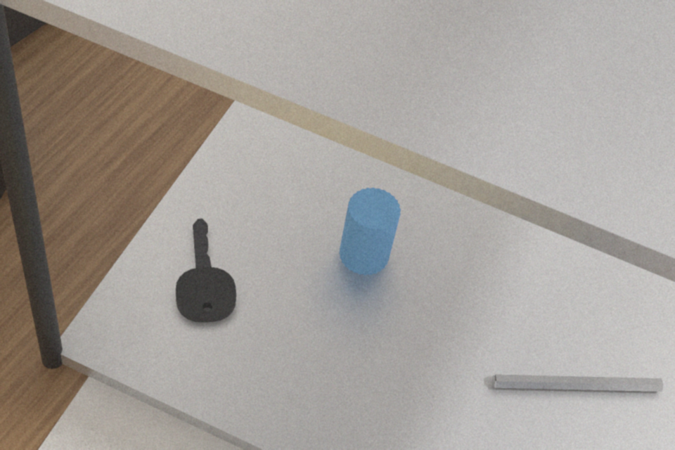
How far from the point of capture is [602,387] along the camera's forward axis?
414 mm

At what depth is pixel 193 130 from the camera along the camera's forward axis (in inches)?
19.14

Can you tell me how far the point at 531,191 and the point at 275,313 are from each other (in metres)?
0.199

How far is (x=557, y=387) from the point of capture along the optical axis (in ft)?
1.354

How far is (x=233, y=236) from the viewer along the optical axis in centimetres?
44.3

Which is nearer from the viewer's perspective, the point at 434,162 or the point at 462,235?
the point at 434,162

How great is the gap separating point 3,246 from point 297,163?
0.416 feet

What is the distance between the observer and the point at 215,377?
40.3 centimetres

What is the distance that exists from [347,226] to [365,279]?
0.085 ft

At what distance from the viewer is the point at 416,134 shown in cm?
24.6

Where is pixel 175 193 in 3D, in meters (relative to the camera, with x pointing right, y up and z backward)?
(-0.068, 0.013, -0.453)

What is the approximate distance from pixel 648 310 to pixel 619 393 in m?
0.043

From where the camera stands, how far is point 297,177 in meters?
0.466

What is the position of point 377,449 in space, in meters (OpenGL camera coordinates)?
(0.014, -0.081, -0.392)

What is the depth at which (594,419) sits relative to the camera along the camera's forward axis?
0.410 m

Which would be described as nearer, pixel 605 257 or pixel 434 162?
pixel 434 162

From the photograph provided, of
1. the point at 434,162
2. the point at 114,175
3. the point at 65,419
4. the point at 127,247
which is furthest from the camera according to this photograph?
the point at 114,175
